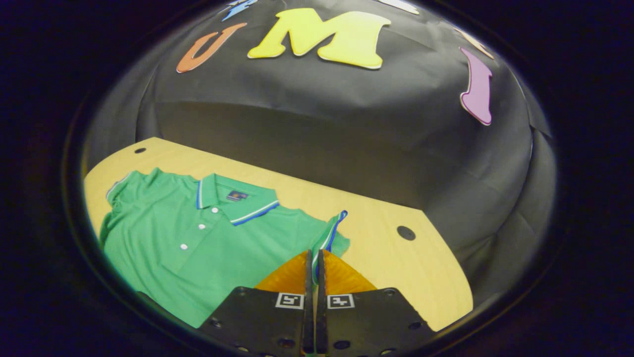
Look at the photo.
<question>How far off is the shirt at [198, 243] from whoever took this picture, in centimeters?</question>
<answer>About 16 centimeters.</answer>
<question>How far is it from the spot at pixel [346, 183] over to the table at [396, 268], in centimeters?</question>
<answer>About 27 centimeters.</answer>
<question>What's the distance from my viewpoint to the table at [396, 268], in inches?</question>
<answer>About 8 inches.</answer>
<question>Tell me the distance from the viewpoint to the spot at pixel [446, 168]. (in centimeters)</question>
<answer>About 33 centimeters.</answer>
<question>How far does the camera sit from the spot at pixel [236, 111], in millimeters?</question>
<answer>About 319 millimeters.</answer>
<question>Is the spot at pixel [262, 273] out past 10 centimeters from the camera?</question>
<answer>Yep.</answer>
